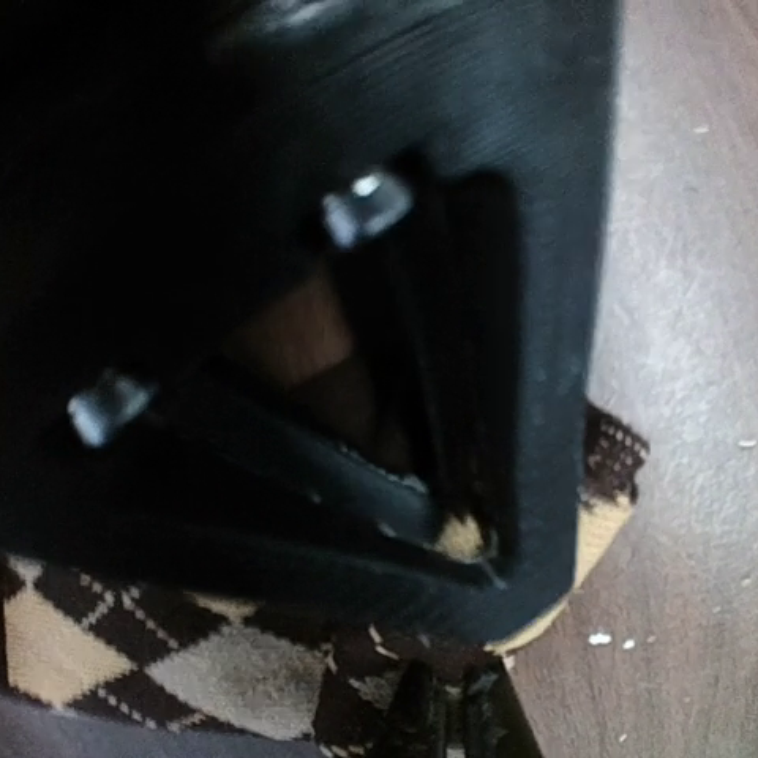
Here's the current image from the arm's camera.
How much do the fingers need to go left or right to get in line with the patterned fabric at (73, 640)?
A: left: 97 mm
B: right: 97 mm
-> A
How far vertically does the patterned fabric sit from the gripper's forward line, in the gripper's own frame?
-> Down: 12 mm.
